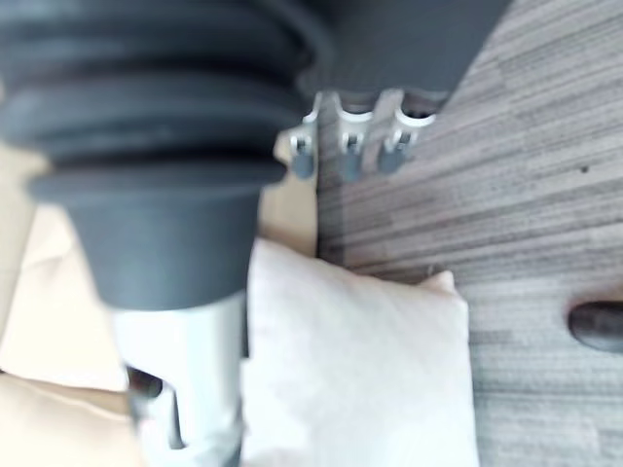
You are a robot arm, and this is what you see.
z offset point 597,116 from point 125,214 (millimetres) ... 365
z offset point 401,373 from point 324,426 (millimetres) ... 59
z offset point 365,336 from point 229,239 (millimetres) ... 241
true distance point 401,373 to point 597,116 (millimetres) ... 476
